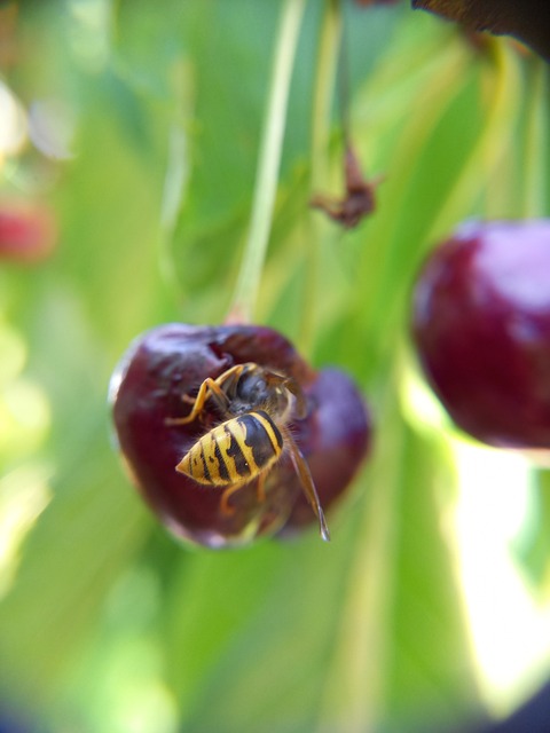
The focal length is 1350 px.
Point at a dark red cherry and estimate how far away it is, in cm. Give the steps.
Position in the image: (169, 443)
Opposite edges: (111, 393), (356, 469)
Apparent span = √((356 - 111)² + (469 - 393)²) = 257 px
Real span ≈ 1.9 cm
Distance from the camera = focal length · real span / apparent span = 1350 · 1.9 / 257 = 10.0 cm
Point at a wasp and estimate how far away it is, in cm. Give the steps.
Position in the image: (246, 433)
Opposite edges: (228, 369), (327, 541)
Apparent span = √((327 - 228)² + (541 - 369)²) = 198 px
Real span ≈ 1.5 cm
Distance from the camera = focal length · real span / apparent span = 1350 · 1.5 / 198 = 10.2 cm
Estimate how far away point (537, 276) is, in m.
0.113
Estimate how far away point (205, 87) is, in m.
0.138
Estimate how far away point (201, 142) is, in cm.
13.5
